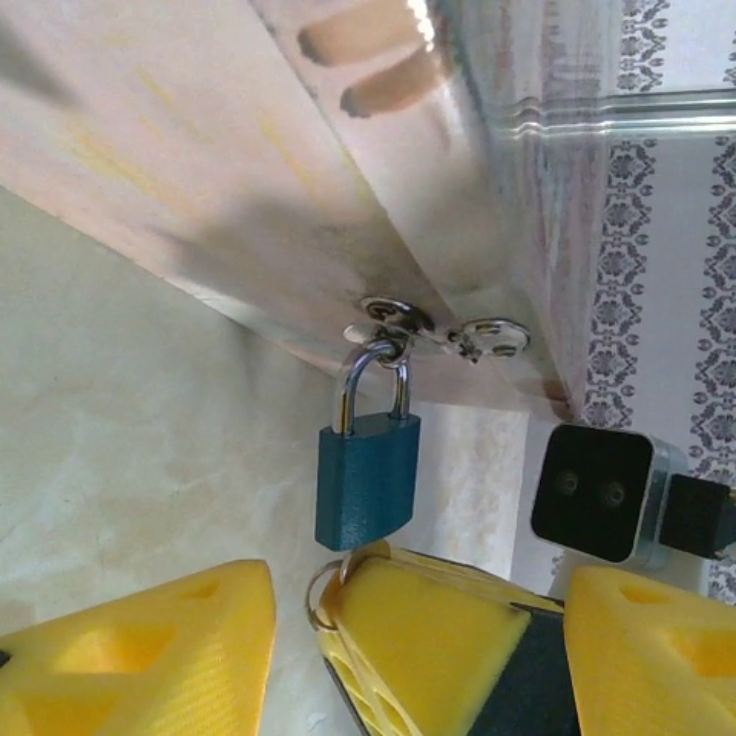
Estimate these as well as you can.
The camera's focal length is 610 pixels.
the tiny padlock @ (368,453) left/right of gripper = left
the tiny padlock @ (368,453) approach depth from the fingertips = 3.3 centimetres
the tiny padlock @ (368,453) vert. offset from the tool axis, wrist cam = up by 0.4 centimetres
